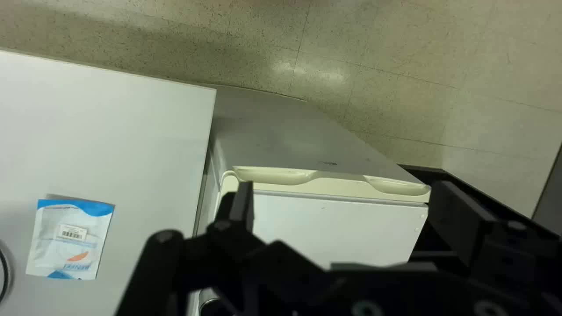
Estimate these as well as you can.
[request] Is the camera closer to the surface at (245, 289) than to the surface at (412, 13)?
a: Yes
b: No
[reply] a
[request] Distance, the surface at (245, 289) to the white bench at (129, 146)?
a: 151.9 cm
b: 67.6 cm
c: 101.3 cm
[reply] b
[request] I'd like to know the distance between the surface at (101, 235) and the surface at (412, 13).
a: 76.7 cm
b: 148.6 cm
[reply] b
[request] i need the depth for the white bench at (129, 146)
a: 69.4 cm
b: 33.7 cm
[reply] a
